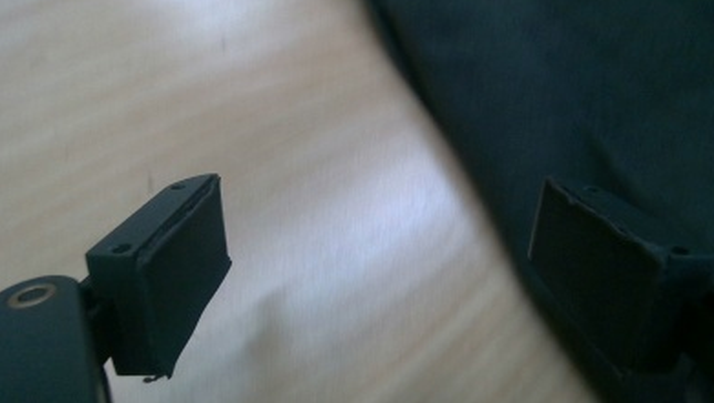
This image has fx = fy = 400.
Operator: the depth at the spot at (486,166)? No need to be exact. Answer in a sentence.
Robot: The camera's distance to the spot at (486,166) comes out to 174 millimeters.
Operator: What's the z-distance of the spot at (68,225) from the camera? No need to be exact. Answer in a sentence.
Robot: The distance between the lens and the spot at (68,225) is 155 millimeters.
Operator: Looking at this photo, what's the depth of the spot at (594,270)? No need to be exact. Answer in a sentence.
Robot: The spot at (594,270) is at a depth of 80 millimeters.
